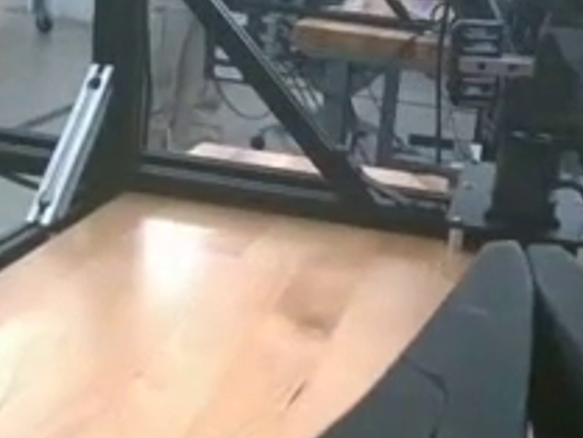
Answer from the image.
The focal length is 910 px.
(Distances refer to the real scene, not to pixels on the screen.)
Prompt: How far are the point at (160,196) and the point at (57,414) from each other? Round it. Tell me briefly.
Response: Roughly 36 cm.

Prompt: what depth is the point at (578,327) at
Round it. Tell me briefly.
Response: Estimated at 8 cm.

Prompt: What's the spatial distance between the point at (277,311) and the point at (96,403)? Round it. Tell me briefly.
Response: It comes to 15 cm.

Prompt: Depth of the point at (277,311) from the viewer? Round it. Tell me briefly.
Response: The camera is 61 cm from the point at (277,311).

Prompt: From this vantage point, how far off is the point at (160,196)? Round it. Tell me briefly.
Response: Maybe 82 cm.

